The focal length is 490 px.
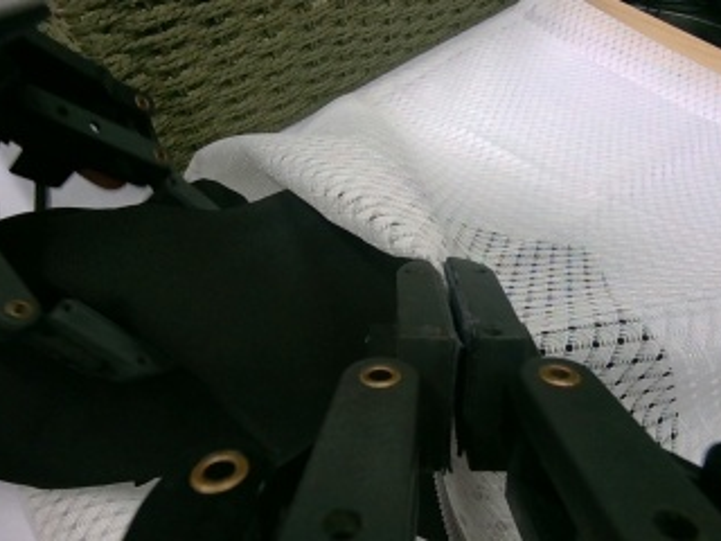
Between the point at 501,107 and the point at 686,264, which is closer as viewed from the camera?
the point at 686,264

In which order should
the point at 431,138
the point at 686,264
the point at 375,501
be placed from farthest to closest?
the point at 431,138
the point at 686,264
the point at 375,501

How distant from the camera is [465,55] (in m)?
0.38

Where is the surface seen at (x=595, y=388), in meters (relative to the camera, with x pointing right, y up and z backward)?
(0.035, -0.017, -0.070)

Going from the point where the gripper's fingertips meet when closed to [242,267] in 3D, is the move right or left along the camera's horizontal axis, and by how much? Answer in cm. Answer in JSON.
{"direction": "left", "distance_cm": 6.0}

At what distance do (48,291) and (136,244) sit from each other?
0.03 metres

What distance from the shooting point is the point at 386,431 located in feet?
0.21

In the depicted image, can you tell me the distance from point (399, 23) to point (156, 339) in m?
0.28

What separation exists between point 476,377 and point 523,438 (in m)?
0.01

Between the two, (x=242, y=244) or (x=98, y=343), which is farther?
(x=242, y=244)

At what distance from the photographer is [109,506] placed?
0.20 metres

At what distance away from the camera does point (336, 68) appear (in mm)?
335

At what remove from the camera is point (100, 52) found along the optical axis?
23.5 centimetres

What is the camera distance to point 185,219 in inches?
7.47

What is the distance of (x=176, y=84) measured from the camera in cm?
26.8

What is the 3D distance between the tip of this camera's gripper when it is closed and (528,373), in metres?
0.04

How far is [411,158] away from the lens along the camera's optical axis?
1.026 ft

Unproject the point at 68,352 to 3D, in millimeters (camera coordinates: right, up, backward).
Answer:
(-89, -25, -157)

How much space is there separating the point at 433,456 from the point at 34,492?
0.633 ft

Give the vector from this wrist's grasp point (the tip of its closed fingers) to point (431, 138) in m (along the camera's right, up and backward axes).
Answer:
(0.030, 0.094, -0.212)

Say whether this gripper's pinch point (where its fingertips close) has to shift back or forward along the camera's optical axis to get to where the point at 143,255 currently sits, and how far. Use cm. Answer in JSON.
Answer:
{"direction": "forward", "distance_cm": 7.2}

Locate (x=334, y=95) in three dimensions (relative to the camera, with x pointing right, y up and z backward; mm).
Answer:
(-18, 123, -348)

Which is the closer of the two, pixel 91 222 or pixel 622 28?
pixel 91 222

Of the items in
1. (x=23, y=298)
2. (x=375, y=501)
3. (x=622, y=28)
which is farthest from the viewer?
(x=622, y=28)

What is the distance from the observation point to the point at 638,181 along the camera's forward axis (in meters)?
0.29

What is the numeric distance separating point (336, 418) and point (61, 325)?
116 millimetres

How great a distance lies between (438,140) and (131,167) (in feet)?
0.63
